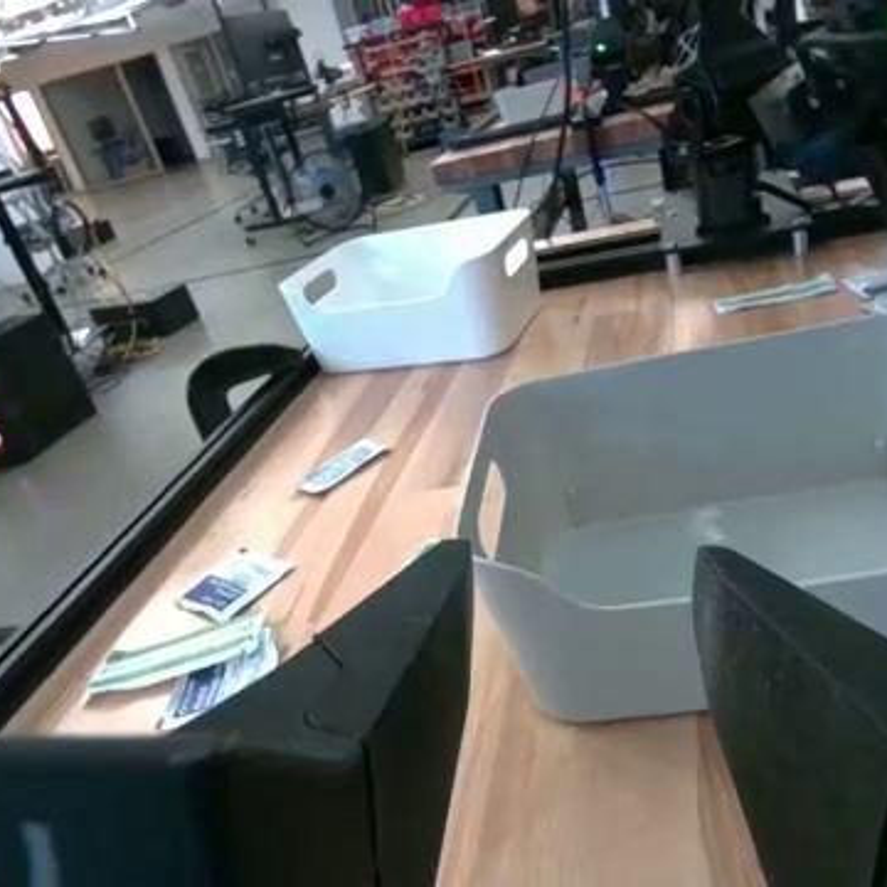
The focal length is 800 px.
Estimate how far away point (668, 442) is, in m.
0.375
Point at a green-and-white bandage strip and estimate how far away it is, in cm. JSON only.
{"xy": [144, 666], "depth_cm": 39.1}
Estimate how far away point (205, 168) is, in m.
4.645
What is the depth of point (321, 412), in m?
0.624
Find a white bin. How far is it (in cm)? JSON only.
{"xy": [452, 282], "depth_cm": 60.5}
